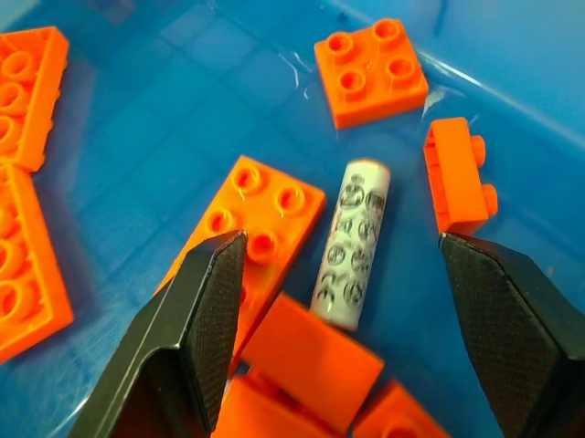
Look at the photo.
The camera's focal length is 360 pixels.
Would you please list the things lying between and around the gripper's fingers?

Orange toy bricks and a white patterned cylinder.

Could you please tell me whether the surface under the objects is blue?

Yes, the surface is blue.

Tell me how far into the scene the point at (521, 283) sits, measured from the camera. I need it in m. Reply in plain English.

The camera is 0.068 metres from the point at (521, 283).

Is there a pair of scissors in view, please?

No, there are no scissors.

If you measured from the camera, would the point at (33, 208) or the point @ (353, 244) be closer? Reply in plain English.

The closer one is the point @ (353, 244).

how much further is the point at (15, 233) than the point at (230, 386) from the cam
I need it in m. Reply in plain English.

My estimate is 0.032 metres.

